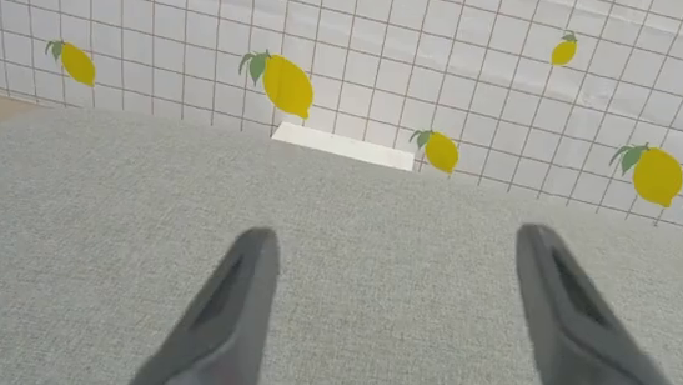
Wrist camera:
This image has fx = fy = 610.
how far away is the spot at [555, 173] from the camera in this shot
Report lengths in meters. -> Its depth is about 0.937 meters.
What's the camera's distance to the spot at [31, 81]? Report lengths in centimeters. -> It's 101.5 centimeters away.
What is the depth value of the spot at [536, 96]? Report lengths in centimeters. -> About 88.7 centimeters.
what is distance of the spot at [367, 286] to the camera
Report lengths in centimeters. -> Roughly 31.0 centimeters.
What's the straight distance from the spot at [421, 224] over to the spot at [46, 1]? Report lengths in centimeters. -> About 81.3 centimeters, straight-line.
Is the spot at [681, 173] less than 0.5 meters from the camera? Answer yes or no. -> No
